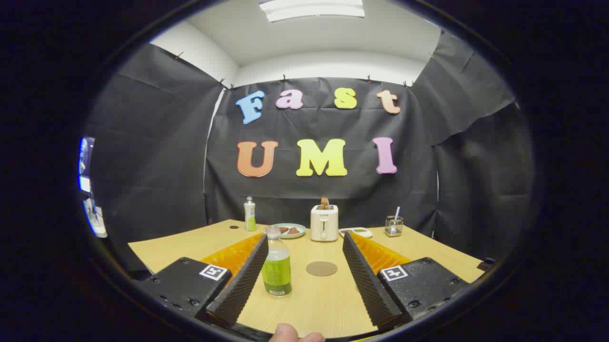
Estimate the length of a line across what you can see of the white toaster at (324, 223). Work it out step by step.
Physical size ≈ 11.7 cm
Edge pixels: (310, 223), (338, 223)
Size in pixels = 338 - 310 = 28 px
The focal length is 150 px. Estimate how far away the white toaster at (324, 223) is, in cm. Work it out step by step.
Depth = focal length · physical size / size in pixels = 150 · 11.7 / 28 = 62.7 cm
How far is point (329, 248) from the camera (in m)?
0.525
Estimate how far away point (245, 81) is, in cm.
115.1
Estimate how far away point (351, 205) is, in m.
0.905
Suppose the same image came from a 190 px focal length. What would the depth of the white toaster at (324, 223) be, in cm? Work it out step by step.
Depth = focal length · physical size / size in pixels = 190 · 11.7 / 28 = 79.4 cm
